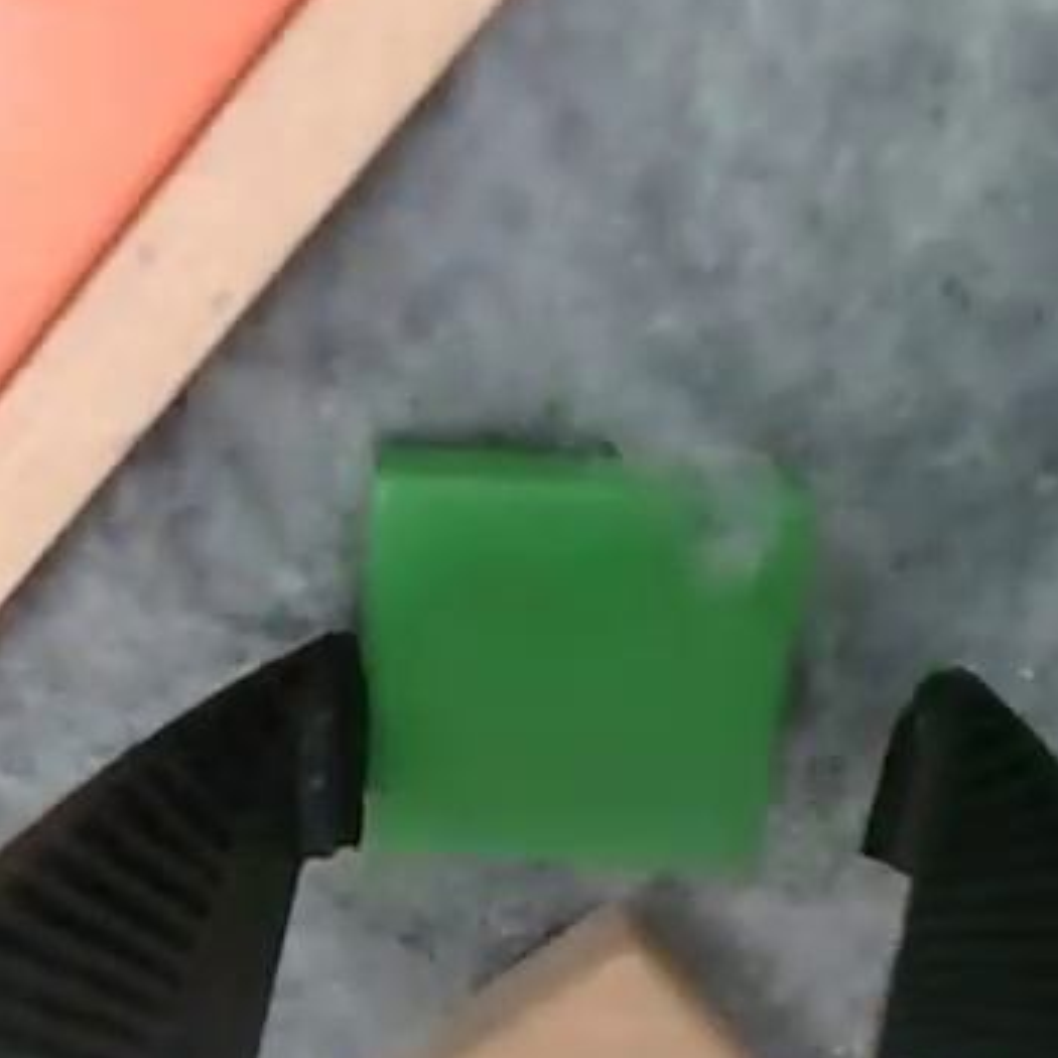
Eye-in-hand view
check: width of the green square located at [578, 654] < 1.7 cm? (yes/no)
No

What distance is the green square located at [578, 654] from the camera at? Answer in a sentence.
The distance from the camera to the green square located at [578, 654] comes out to 11.4 cm.

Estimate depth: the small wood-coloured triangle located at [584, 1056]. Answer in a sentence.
Looking through the camera, the small wood-coloured triangle located at [584, 1056] is about 13.1 cm away.

